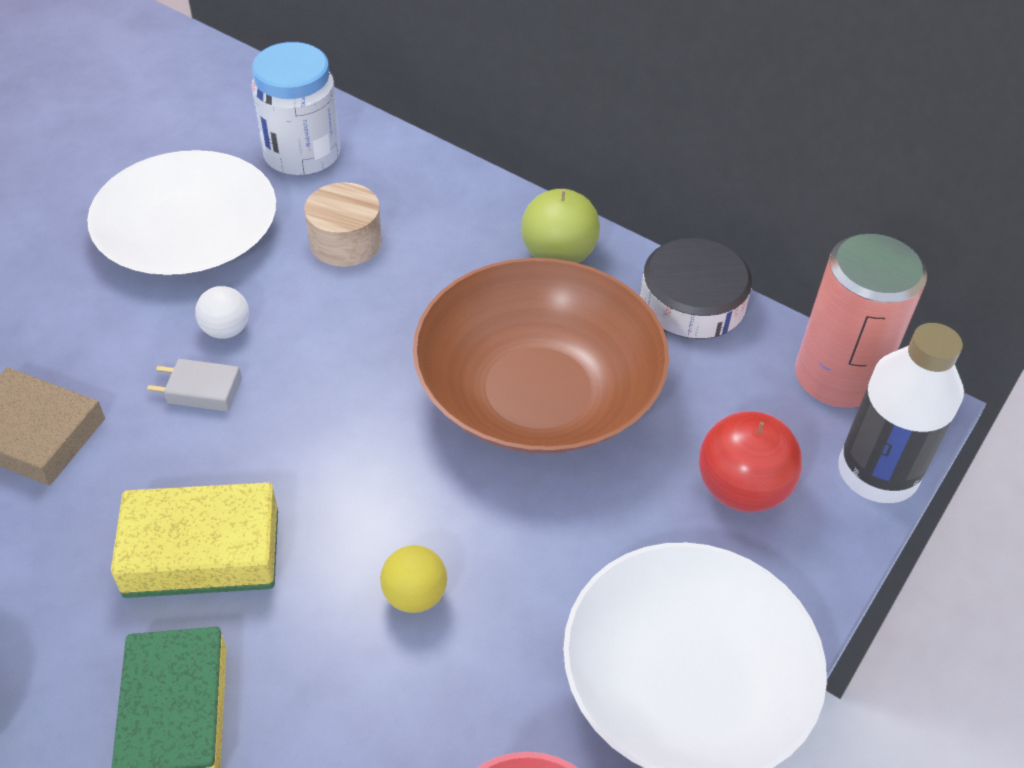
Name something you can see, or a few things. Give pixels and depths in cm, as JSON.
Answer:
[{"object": "ball", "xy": [222, 312], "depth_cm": 87.6}, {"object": "can", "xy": [858, 316], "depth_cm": 80.0}]

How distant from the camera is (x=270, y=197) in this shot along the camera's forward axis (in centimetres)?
97.4

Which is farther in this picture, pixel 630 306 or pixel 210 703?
pixel 630 306

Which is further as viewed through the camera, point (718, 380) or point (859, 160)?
point (859, 160)

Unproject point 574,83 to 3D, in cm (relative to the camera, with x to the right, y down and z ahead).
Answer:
(6.1, -29.6, 115.4)

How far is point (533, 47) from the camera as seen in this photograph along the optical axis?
1156 mm

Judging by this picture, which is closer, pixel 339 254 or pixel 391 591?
pixel 391 591

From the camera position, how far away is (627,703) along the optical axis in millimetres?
717

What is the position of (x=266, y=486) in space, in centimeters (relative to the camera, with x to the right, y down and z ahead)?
(-16.3, 6.8, 77.8)

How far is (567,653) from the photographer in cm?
70.5

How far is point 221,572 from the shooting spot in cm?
74.4

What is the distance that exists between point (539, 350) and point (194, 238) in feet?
1.007

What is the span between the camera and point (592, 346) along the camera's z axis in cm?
89.8

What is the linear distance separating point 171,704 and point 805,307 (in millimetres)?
730

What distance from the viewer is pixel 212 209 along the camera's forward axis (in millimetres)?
993

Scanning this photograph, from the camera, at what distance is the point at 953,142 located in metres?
0.949

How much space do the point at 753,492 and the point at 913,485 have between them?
12.5 cm

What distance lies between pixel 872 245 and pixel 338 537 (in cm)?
41.9
